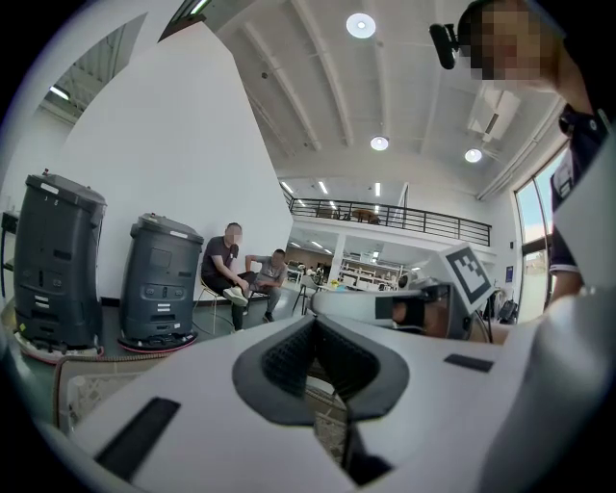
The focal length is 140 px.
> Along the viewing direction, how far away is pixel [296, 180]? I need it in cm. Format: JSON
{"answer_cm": 728.5}
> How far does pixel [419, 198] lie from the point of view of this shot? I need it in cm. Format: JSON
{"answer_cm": 495.4}
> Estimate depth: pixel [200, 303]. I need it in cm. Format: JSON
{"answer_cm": 173.9}
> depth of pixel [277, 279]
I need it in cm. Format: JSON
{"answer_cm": 233.0}
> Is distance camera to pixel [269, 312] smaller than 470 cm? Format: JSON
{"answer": true}
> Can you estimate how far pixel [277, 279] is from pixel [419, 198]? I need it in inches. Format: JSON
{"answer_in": 241.3}
